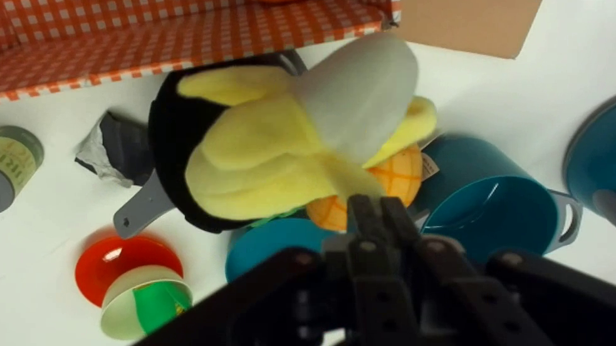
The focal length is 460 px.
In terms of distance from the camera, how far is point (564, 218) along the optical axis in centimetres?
37.1

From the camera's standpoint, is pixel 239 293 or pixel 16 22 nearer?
pixel 239 293

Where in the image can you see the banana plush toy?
(261,155)

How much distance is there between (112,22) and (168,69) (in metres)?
0.111

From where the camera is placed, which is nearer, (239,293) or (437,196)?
(239,293)

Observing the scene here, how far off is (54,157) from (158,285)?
138 millimetres

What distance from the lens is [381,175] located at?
32.8cm

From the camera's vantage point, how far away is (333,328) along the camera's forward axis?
12.7 centimetres

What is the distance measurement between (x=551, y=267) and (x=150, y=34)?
9.91 inches

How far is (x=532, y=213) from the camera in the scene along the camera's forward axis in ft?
1.298

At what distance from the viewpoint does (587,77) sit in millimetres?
404

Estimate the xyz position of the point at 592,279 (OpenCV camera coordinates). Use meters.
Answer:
(0.069, 0.026, 0.116)

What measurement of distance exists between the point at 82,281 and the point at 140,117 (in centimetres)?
17.1

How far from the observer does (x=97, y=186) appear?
385mm

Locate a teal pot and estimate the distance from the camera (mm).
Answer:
(487, 205), 444 mm

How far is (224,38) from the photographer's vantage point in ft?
0.823

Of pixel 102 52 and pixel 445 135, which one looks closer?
pixel 102 52

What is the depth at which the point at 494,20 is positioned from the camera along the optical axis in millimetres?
353

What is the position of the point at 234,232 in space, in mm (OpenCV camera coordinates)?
(-69, 56, 428)
